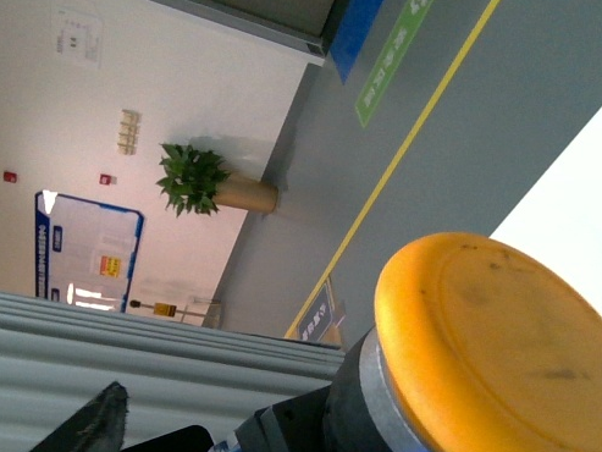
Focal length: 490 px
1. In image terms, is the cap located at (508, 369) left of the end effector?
nope
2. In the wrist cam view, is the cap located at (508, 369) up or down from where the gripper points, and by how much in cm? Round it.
3 cm up in the wrist view.
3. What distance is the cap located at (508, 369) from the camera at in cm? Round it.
About 5 cm.
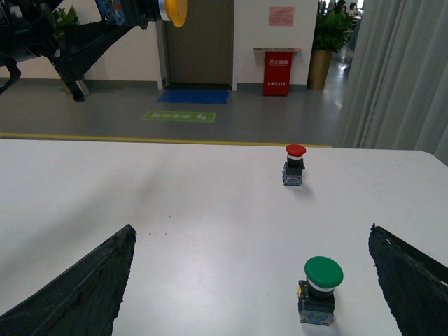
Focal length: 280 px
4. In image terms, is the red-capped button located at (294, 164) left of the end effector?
nope
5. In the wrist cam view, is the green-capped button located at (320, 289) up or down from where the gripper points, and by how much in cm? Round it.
16 cm down in the wrist view.
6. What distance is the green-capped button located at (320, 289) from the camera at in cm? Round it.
About 27 cm.
